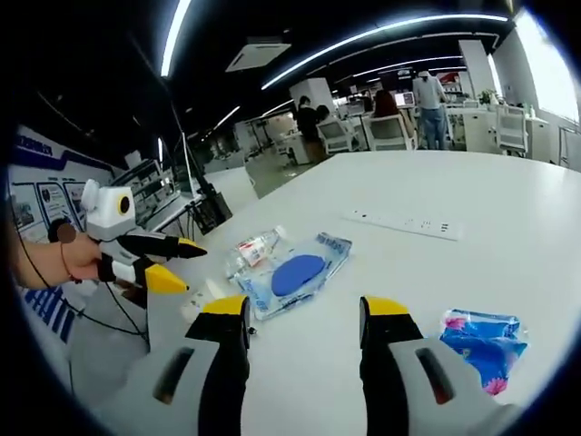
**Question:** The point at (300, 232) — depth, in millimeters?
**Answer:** 489 mm.

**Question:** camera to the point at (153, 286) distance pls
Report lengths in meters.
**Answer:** 0.146 m.

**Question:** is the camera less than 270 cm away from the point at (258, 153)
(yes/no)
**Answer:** No.

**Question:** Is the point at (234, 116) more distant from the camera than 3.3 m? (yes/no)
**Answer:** Yes.

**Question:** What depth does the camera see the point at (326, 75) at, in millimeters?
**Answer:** 4596 mm.

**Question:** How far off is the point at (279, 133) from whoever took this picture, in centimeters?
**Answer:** 510.5 cm.

